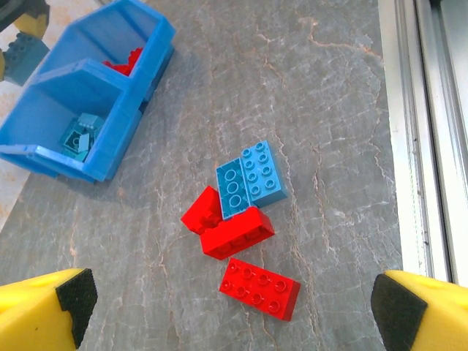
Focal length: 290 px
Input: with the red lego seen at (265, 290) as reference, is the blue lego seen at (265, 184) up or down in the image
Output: up
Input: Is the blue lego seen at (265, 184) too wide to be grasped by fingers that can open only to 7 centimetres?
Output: No
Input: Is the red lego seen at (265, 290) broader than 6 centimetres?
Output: No
